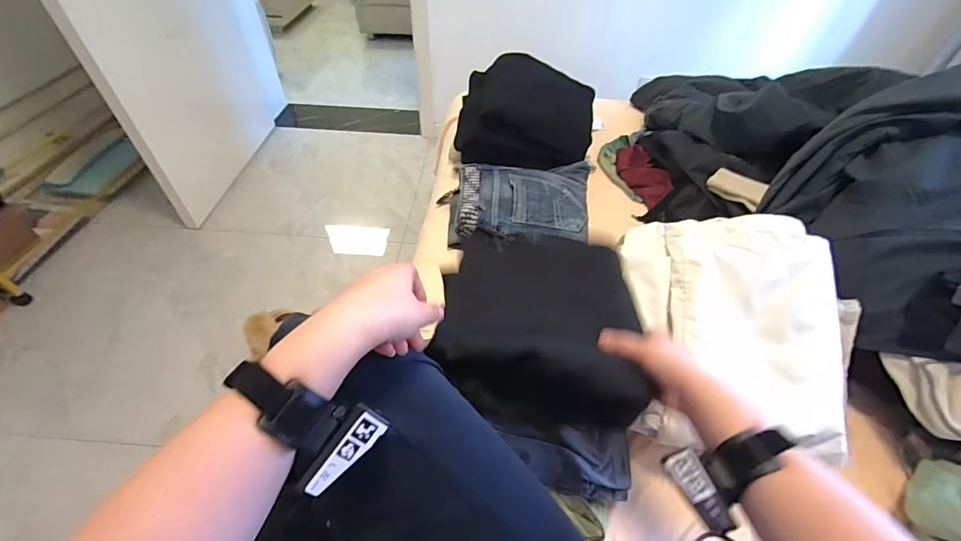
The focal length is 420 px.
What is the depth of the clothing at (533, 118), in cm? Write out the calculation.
Edge pixels: (459, 114), (593, 114)
Real span ~ 35.4 cm
Apparent span = 593 - 459 = 134 px
Distance from the camera = focal length * real span / apparent span = 420 * 35.4 / 134 = 111.0 cm
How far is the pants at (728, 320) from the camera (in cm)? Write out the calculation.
Edge pixels: (700, 221), (700, 448)
Real span ~ 33.6 cm
Apparent span = 448 - 221 = 227 px
Distance from the camera = focal length * real span / apparent span = 420 * 33.6 / 227 = 62.2 cm
